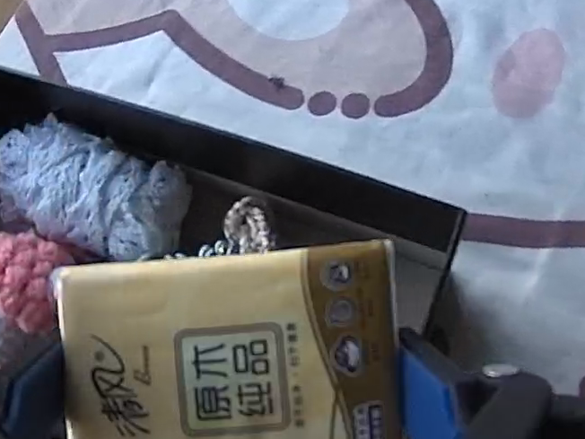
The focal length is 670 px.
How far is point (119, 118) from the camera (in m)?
0.23
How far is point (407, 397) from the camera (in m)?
0.12
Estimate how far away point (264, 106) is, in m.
0.28
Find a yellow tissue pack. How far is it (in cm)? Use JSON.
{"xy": [211, 376], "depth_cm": 12.2}
